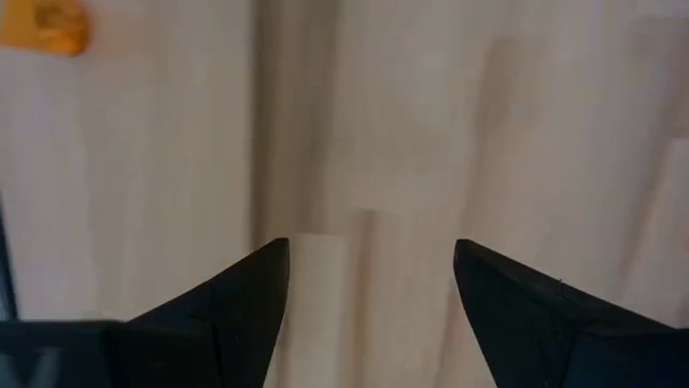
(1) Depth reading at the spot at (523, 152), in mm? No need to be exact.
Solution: 268
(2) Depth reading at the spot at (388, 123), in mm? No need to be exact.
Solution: 270
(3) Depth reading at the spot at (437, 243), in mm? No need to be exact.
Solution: 291
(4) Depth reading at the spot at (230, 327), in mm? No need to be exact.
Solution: 62
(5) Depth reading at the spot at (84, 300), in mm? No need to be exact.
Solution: 278
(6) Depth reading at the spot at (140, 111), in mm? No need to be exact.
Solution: 237
